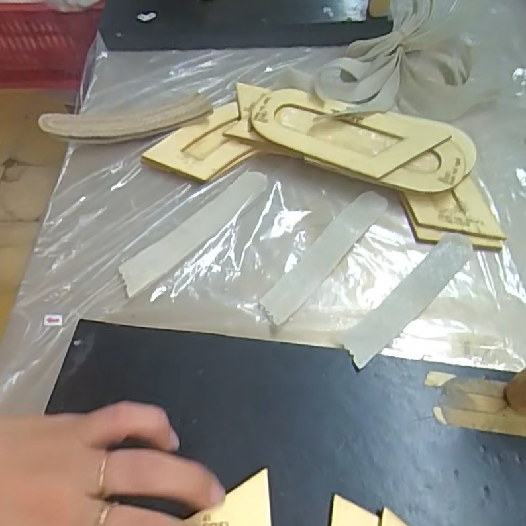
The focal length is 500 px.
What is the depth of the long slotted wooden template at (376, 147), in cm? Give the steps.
Edges: (250, 117), (472, 167)
Real span ≈ 19.0 cm
Span in pixels = √((472 − 250)² + (167 − 117)²) = 228 px
Distance = focal length × real span ÷ span in pixels = 500 × 19.0 ÷ 228 = 41.7 cm
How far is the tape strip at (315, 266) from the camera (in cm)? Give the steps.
Edges: (378, 195), (268, 317)
Real span ≈ 12.5 cm
Span in pixels = √((378 − 268)² + (317 − 195)²) = 164 px
Distance = focal length × real span ÷ span in pixels = 500 × 12.5 ÷ 164 = 38.1 cm
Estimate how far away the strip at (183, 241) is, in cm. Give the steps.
Edges: (124, 283), (266, 177)
Real span ≈ 13.8 cm
Span in pixels = √((266 − 124)² + (283 − 177)²) = 177 px
Distance = focal length × real span ÷ span in pixels = 500 × 13.8 ÷ 177 = 39.0 cm
